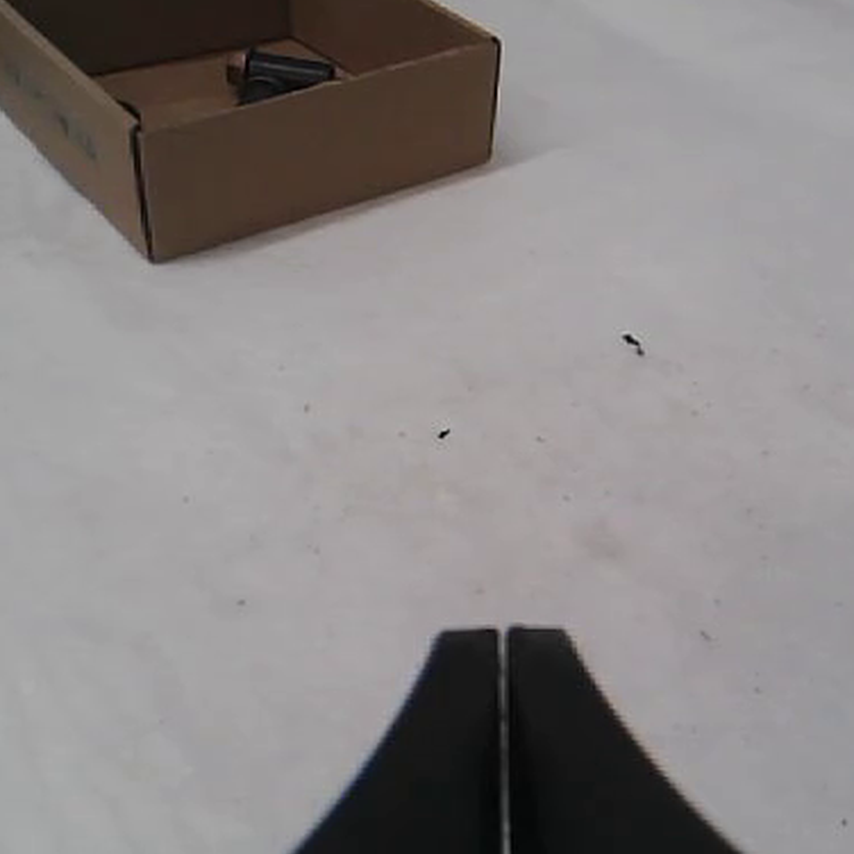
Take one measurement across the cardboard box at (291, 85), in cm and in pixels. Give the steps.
True size ≈ 18.5 cm
Edge pixels: (18, 124), (497, 57)
Size in pixels = √((497 - 18)² + (124 - 57)²) = 484 px
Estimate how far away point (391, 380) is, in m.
0.341
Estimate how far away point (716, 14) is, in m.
0.601
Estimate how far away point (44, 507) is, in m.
0.289
